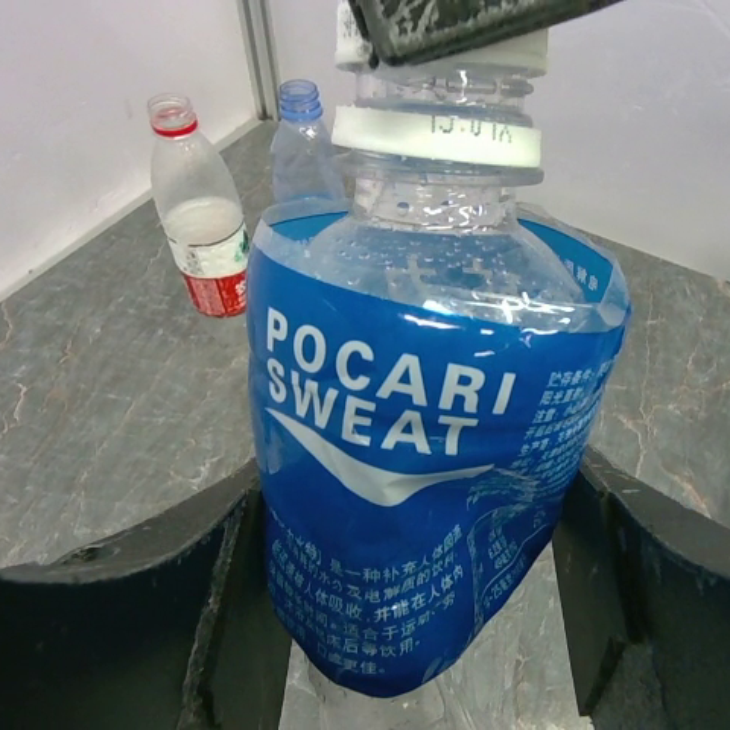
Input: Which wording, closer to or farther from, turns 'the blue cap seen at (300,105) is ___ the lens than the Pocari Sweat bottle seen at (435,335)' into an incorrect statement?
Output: Closer to.
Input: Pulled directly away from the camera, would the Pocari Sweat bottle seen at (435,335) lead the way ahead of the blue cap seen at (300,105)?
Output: No.
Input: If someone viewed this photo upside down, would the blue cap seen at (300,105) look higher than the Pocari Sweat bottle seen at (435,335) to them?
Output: No.
